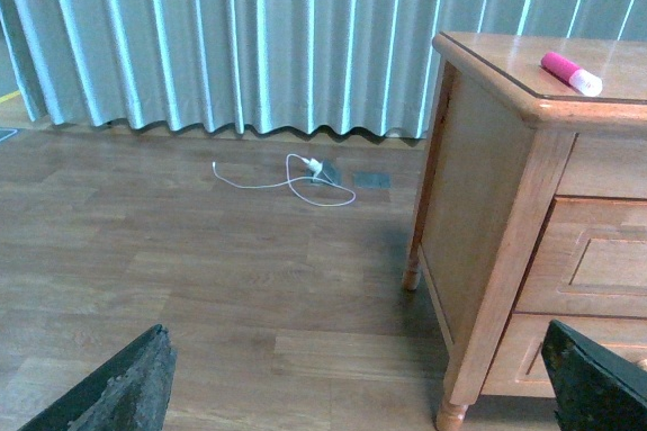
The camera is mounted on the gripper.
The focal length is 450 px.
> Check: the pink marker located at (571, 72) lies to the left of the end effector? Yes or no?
No
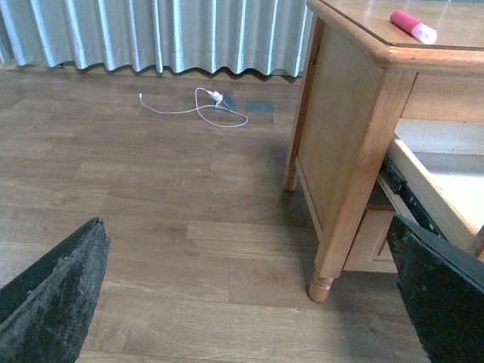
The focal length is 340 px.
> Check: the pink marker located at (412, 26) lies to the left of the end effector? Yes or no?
No
